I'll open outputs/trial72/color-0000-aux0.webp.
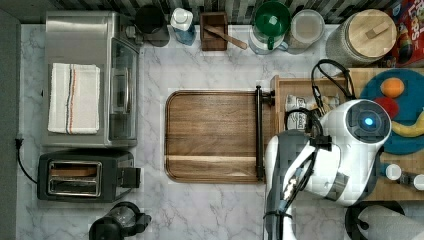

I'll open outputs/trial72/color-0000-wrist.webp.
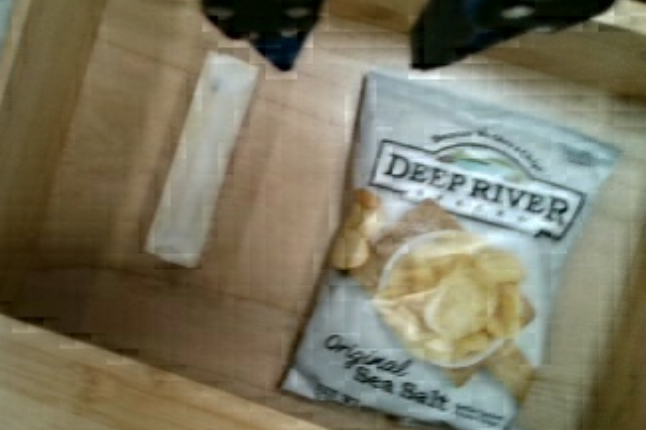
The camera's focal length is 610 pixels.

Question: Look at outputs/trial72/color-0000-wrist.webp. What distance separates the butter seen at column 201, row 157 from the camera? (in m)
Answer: 0.335

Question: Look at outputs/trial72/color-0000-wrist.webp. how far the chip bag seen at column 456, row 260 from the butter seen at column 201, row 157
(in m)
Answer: 0.144

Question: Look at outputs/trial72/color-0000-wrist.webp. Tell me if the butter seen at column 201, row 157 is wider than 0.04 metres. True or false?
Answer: False

